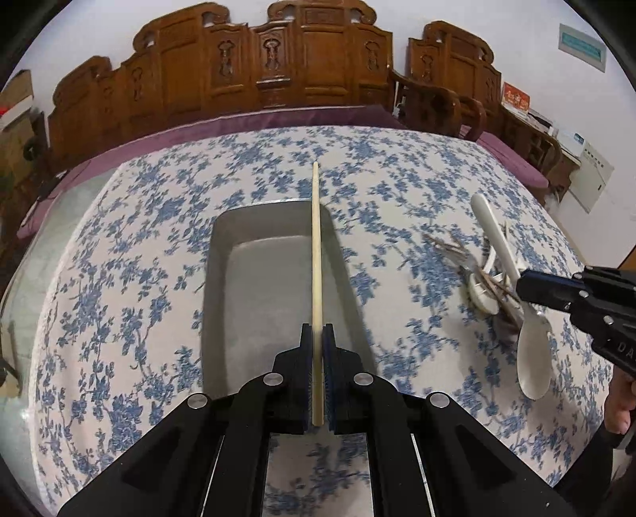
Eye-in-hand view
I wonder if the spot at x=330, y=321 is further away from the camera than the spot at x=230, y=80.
no

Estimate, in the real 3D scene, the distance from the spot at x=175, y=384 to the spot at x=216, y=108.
That's roughly 119.7 cm.

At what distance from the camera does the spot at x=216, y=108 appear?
It's about 91.0 cm away.

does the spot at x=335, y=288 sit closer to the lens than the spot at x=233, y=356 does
no

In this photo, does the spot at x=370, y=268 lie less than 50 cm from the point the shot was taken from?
yes

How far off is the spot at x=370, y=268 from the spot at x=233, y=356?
Straight line: 17.3 cm.

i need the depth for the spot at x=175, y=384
It's 18.4 cm away.

